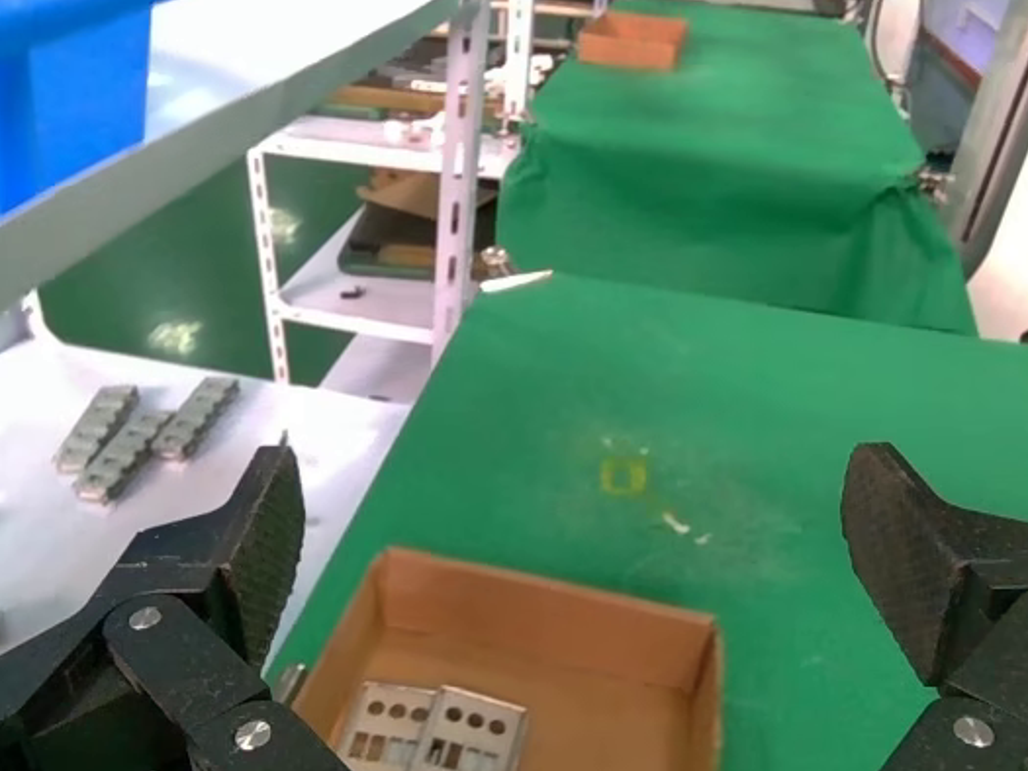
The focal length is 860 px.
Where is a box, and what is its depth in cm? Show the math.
Pixel: (633, 42)
Edges: (580, 34), (680, 46)
Size in pixels = √((680 - 580)² + (46 - 34)²) = 101 px
Physical size ≈ 17.6 cm
Depth = focal length × physical size / size in pixels = 860 × 17.6 / 101 = 149.9 cm
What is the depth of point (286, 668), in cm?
43.2
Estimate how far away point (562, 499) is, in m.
0.56
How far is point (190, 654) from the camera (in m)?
0.10
